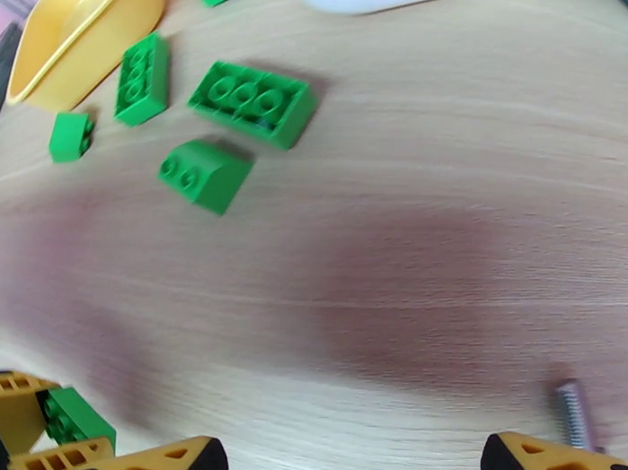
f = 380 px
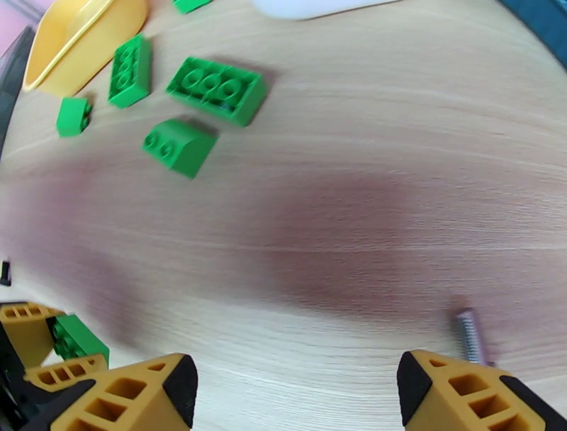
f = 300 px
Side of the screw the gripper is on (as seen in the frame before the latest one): left
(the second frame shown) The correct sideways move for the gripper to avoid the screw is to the left.
